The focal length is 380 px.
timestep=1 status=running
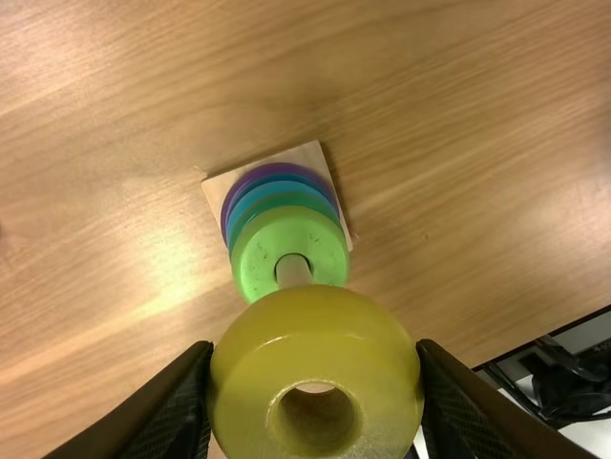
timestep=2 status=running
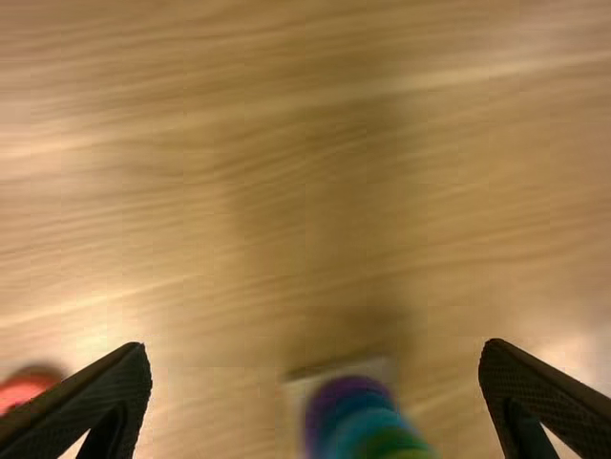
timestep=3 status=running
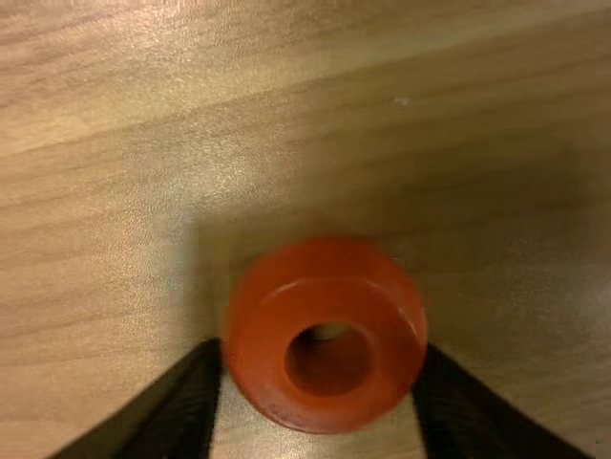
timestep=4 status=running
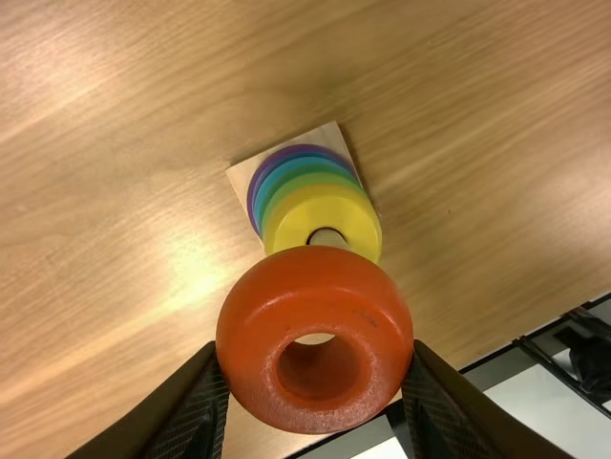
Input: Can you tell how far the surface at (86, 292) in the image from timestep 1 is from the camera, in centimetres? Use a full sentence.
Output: Measured from the camera, the surface at (86, 292) in the image from timestep 1 is 28 cm away.
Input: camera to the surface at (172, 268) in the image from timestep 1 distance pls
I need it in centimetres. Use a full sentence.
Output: The surface at (172, 268) in the image from timestep 1 has a depth from the camera of 28 cm.
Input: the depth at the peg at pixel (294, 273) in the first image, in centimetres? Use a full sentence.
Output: The peg at pixel (294, 273) in the first image appears at a camera distance of 15 cm.
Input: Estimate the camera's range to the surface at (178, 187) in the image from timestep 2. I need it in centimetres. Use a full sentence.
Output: The estimated depth of the surface at (178, 187) in the image from timestep 2 from the camera is 27 cm.
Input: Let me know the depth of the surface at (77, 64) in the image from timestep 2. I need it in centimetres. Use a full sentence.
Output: From the look of it, the surface at (77, 64) in the image from timestep 2 is 25 cm from the camera.
